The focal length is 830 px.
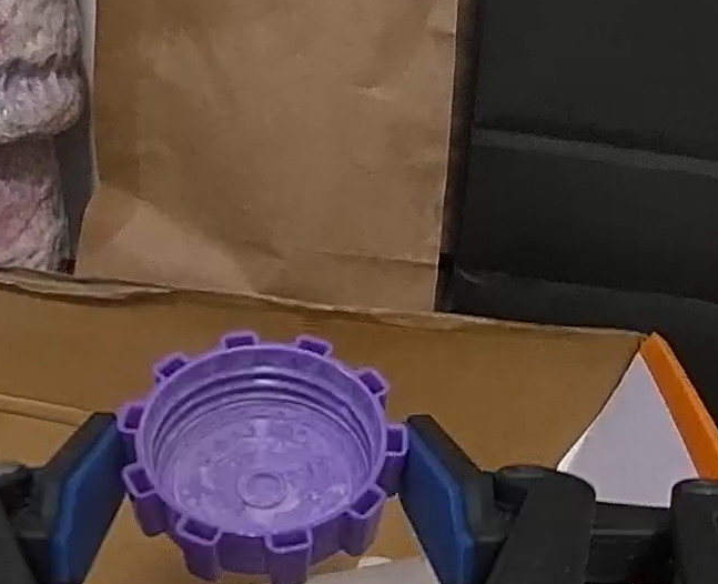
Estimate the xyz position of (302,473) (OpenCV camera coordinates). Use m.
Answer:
(-0.009, 0.031, 0.140)

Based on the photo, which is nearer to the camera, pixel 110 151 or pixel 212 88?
pixel 212 88

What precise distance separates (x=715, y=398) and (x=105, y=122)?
0.352 metres

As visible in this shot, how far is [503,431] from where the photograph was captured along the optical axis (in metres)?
0.312

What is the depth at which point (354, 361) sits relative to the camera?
1.011 feet

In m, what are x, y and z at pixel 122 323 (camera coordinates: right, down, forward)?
(-0.092, 0.013, 0.313)

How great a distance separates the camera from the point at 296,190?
404 mm

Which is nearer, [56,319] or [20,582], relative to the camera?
[20,582]

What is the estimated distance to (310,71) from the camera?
389mm

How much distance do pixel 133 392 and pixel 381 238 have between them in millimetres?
145

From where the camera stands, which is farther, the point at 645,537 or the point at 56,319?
the point at 56,319

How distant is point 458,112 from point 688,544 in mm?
337

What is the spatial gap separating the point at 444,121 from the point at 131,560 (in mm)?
244

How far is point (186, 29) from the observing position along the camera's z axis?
0.405 m

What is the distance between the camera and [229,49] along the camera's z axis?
1.308ft

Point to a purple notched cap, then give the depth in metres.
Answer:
(262,464), 0.141 metres

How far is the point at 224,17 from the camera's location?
1.299 feet

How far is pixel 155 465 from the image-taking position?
13.3cm
